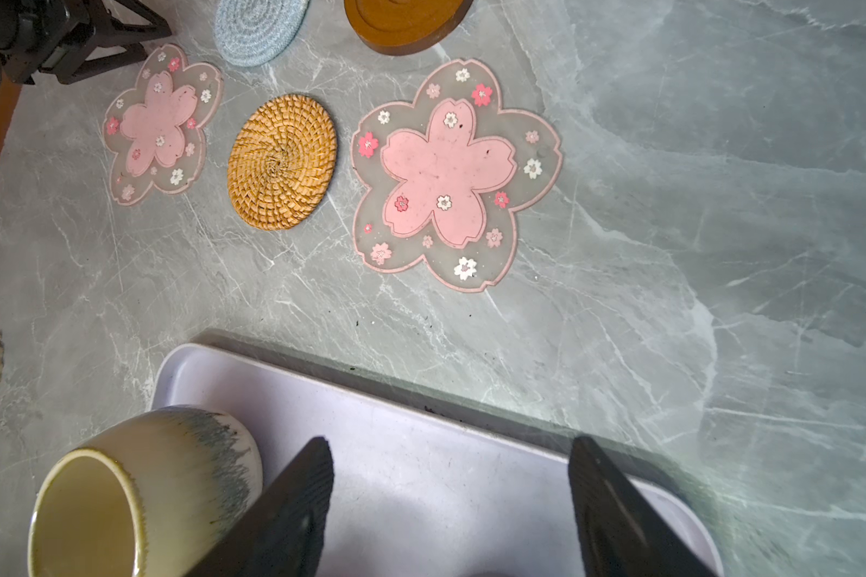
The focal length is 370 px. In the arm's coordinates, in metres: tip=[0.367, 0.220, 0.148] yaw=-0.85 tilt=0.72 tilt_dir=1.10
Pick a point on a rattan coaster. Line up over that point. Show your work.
Rattan coaster: pixel (283, 156)
Where the gripper would land: (520, 383)
Error right in the picture ≈ -0.186 m
Error up in the picture ≈ 0.157 m
Picture right, in the arm's axes = (cos(yaw), sin(yaw)) = (cos(-0.85), sin(-0.85)) = (0.660, -0.751)
Picture up, in the arm's axes = (-sin(yaw), cos(yaw)) = (0.751, 0.660)
Move = error right · picture right + error up · picture up = -0.186 · (0.660, -0.751) + 0.157 · (0.751, 0.660) = (-0.005, 0.243) m
Target = tip + move = (0.367, 0.220) + (-0.005, 0.243) = (0.362, 0.463) m
Distance to move = √((-0.005)² + 0.243²) = 0.243 m
Lined up to begin with (within 0.02 m)? 0.243 ≥ 0.02, so no
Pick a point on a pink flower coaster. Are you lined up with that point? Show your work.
Pink flower coaster: pixel (456, 163)
Where the gripper would land: (520, 383)
Error right in the picture ≈ -0.040 m
Error up in the picture ≈ 0.136 m
Picture right, in the arm's axes = (cos(yaw), sin(yaw)) = (cos(-0.85), sin(-0.85)) = (0.660, -0.751)
Picture up, in the arm's axes = (-sin(yaw), cos(yaw)) = (0.751, 0.660)
Move = error right · picture right + error up · picture up = -0.040 · (0.660, -0.751) + 0.136 · (0.751, 0.660) = (0.076, 0.120) m
Target = tip + move = (0.367, 0.220) + (0.076, 0.120) = (0.443, 0.340) m
Distance to move = √(0.076² + 0.120²) = 0.142 m
Lined up (within 0.02 m)? 0.142 ≥ 0.02, so no
